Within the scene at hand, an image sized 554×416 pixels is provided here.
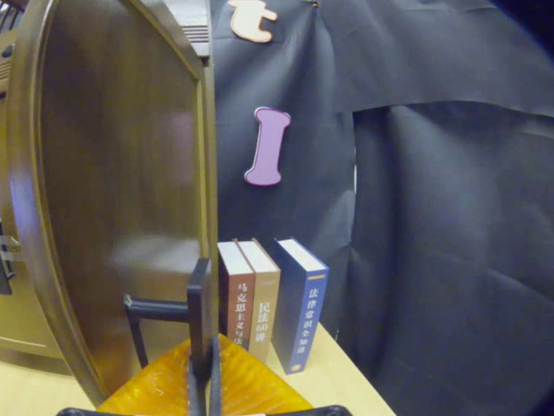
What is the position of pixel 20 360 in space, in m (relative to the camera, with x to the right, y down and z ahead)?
(-0.555, 0.392, 0.308)

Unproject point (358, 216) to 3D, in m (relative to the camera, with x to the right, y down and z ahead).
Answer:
(0.323, 0.031, 1.033)

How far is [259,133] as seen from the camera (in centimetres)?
89.9

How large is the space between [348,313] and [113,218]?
111.6cm

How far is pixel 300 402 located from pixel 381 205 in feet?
2.951

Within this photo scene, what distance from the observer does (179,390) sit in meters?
0.079

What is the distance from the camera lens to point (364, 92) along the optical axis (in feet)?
2.755

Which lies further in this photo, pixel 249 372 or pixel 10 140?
pixel 249 372

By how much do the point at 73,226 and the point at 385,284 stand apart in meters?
0.940

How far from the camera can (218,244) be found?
0.510 metres

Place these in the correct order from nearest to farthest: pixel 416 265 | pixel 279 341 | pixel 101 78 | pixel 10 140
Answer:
pixel 10 140, pixel 101 78, pixel 279 341, pixel 416 265

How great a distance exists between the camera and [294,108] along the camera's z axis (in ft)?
3.137

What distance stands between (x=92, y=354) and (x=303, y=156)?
97.6cm

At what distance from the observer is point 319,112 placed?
996 millimetres

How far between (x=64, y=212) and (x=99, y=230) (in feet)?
0.087

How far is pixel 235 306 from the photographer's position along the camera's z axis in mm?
401

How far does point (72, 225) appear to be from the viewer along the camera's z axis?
0.082 metres

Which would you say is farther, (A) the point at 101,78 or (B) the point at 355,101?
(B) the point at 355,101

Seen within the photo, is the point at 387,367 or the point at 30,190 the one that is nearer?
the point at 30,190

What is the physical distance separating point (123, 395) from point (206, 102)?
1.087ft

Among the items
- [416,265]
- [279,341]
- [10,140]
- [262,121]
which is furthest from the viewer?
[262,121]

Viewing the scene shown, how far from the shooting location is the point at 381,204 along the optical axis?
895 millimetres

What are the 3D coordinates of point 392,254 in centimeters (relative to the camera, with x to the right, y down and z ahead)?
(38.9, 15.6, 83.5)
